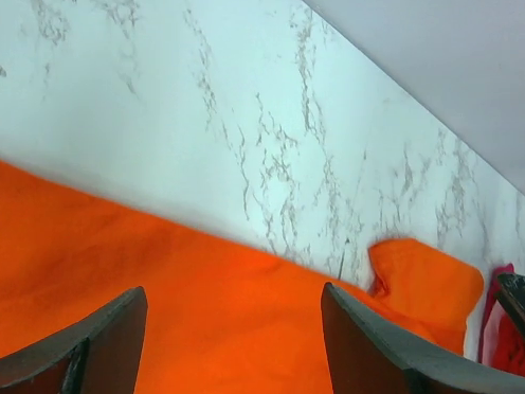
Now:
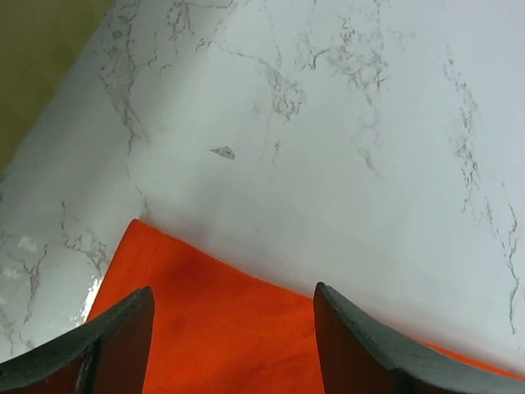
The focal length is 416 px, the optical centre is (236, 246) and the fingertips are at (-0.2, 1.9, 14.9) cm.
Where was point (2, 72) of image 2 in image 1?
out of view
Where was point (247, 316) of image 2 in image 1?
[45, 214]
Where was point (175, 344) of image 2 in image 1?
out of view
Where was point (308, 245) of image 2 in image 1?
[89, 153]
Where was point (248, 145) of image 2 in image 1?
[18, 65]
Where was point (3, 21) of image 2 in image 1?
out of view
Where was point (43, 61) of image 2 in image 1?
out of view
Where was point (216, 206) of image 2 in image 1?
out of view
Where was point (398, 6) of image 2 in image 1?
out of view
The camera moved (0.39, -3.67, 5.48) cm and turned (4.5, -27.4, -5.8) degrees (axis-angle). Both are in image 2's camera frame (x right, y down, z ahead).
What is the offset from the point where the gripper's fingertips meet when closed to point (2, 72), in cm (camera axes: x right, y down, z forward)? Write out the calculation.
In image 1: out of view, so can't triangulate
Depth ≈ 18.2 cm
Right of the camera ≈ -10.4 cm
Down from the camera ≈ -7.7 cm
Offset = (right, down, depth) - fingertips = (-10.4, -7.7, 18.2) - (-0.2, 1.9, 14.9) = (-10.2, -9.6, 3.3) cm
Between the fingers? no
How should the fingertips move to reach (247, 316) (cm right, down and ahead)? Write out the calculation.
In image 1: (45, 214)
Lens distortion: small
Corrected for the turn = (45, 214) rotated by (-4.5, 27.4, 5.8) degrees = (258, 241)
Parallax in y = 241 - 316 = -75 px
Pixels from centre = 241 - 246 = -5 px
Depth = (focal length × move down - pixels from centre × move ahead) / parallax = (416 × (-3.67) - (-5) × 5.48) / (-75) = (-1526.72 - (-27.4)) / (-75) = -1499.32 / (-75) = 20.0 cm
Right of the camera = (x - centre x) × depth / focal length = (247 - 236) × 20.0 / 416 = 0.5 cm
Down from the camera = (y - centre y) × depth / focal length = (316 - 246) × 20.0 / 416 = 3.4 cm
Offset = (right, down, depth) - fingertips = (0.5, 3.4, 20.0) - (-0.2, 1.9, 14.9) = (0.7, 1.5, 5.1) cm
Between the fingers? no
